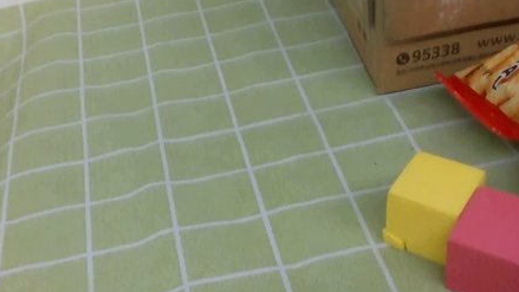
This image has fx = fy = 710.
**Question:** So how long's the yellow cube at pixel <434, 206>?
**Answer:** 0.049 m

**Question:** What does the yellow cube at pixel <434, 206> measure across?
**Answer:** 0.035 m

**Question:** How far does the pink cube at pixel <500, 245> lie from the point of view of this shot?
**Answer:** 0.311 m

**Question:** Find the real distance, not the image one, between the yellow cube at pixel <434, 206> and the pink cube at pixel <500, 245>.
**Answer:** 0.035 m

**Question:** Say the depth of the yellow cube at pixel <434, 206>.
**Answer:** 0.333 m

